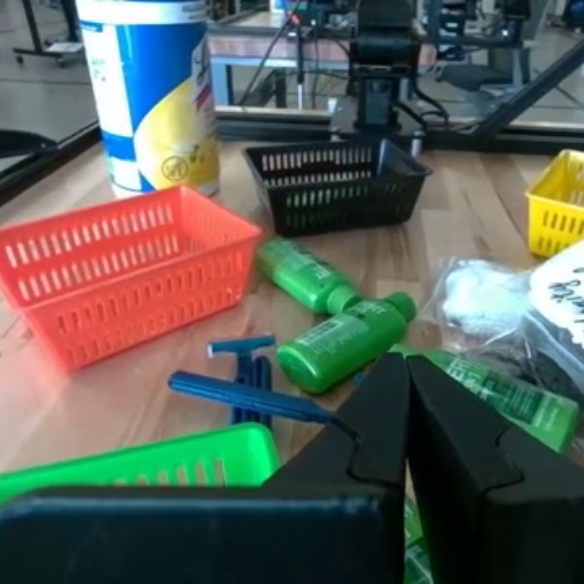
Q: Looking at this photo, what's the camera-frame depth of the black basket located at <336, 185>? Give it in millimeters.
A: 456 mm
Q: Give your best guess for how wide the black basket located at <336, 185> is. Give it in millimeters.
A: 146 mm
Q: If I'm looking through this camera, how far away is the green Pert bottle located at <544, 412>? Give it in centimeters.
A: 26.1 cm
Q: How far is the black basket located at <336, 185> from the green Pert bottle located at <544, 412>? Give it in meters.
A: 0.272 m
